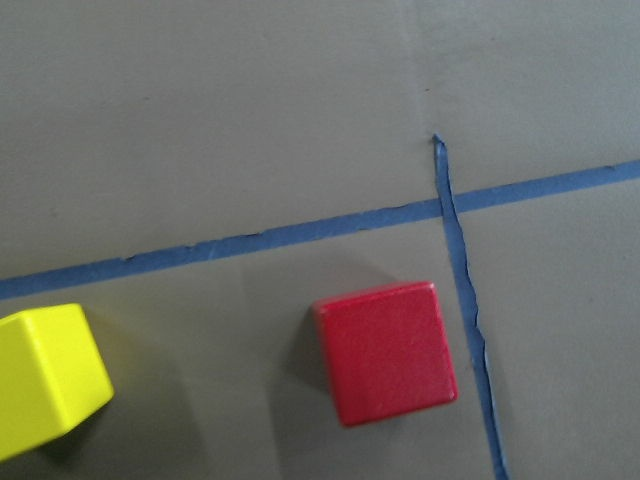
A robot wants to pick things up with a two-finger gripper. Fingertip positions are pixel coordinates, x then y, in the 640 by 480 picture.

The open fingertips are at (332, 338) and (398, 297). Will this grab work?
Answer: No

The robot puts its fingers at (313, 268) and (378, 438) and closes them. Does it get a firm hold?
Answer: Yes

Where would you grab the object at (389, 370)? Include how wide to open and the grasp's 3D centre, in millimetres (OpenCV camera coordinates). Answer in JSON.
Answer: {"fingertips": [[297, 364], [448, 326]], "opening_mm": 74, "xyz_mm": [25, 48, 219]}

